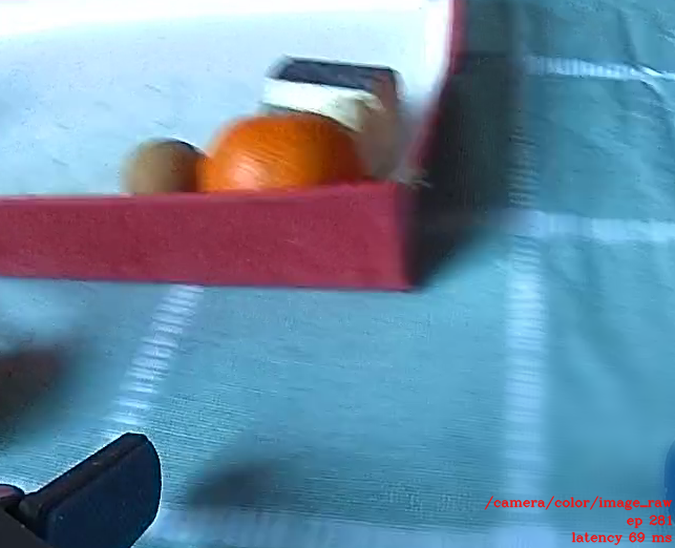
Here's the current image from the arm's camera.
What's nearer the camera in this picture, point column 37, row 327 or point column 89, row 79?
point column 37, row 327
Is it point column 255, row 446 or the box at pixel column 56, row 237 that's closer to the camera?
point column 255, row 446
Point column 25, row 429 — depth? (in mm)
178 mm
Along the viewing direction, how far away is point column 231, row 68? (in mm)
307 mm
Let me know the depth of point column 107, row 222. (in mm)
197 mm
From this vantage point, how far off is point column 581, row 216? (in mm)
221 mm
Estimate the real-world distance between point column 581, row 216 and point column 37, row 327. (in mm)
158 mm
